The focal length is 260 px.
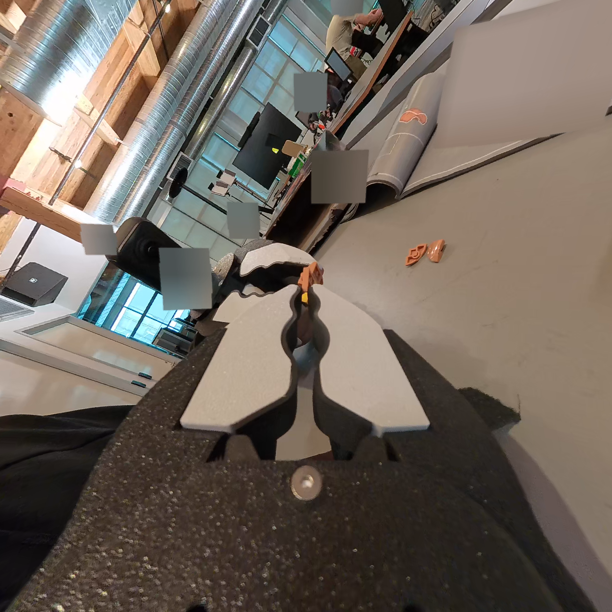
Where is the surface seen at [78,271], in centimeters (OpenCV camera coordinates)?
(-331.9, -51.0, 375.2)

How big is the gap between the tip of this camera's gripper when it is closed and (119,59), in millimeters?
5190

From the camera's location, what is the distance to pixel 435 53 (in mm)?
426

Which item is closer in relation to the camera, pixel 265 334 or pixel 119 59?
pixel 265 334

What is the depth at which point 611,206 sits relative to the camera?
11.1cm

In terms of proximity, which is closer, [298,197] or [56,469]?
[56,469]

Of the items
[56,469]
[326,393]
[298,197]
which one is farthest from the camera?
[298,197]

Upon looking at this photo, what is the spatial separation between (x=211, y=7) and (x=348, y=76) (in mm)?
2924

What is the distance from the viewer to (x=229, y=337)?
0.091 meters

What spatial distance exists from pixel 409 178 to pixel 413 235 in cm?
9.0

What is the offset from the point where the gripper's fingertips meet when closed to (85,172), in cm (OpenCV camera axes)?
(-344.8, -207.8, 387.3)

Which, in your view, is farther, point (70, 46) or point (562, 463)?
point (70, 46)

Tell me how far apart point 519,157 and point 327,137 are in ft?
1.528

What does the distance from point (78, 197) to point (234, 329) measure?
5.758 m

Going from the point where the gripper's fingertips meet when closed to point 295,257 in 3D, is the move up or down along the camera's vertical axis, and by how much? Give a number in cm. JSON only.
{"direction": "up", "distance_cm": 2.4}

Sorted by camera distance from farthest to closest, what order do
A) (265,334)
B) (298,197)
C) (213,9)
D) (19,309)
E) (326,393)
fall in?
(213,9)
(19,309)
(298,197)
(265,334)
(326,393)

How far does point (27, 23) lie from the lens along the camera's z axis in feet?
5.712

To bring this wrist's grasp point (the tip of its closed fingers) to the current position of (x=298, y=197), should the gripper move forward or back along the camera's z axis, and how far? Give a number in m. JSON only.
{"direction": "forward", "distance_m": 0.401}

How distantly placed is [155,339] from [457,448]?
2.040m

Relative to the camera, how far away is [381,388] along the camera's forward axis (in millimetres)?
73

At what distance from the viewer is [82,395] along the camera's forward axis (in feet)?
8.066

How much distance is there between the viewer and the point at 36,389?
7.413 ft

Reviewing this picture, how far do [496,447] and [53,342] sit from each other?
416.9 cm

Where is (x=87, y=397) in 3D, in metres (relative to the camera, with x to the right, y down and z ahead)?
(-2.086, 0.879, 2.455)

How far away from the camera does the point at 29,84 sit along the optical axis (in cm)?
179.9

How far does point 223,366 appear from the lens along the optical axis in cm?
7.9

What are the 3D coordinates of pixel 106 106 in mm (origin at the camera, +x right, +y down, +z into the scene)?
(-2390, -2393, 3082)
